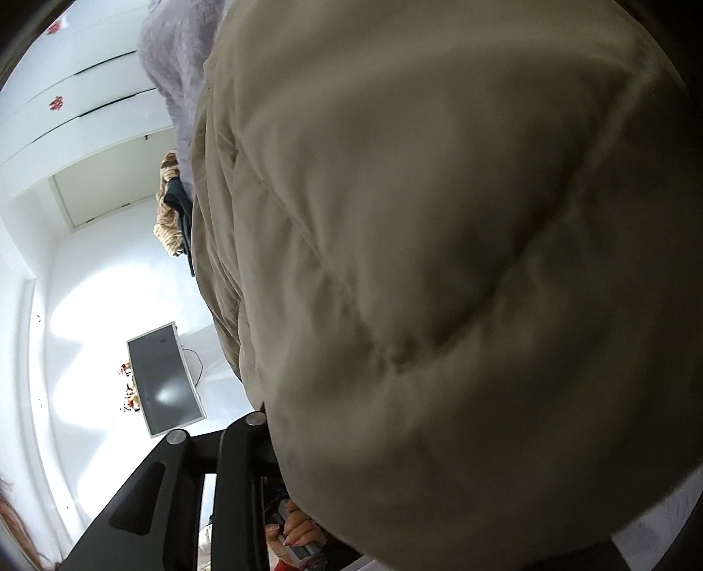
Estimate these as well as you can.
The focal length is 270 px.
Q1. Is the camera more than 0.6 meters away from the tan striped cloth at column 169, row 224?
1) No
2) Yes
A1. 2

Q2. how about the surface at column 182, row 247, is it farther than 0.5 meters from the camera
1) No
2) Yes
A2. 2

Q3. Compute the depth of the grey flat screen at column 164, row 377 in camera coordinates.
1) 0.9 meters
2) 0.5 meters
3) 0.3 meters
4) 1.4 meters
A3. 4

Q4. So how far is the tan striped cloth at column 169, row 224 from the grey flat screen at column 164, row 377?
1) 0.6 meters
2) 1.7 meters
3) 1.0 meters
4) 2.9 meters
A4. 3

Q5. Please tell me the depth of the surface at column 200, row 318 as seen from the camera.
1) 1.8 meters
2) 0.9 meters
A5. 1

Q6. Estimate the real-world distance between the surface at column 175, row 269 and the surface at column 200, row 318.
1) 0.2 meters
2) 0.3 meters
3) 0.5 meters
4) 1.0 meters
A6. 3

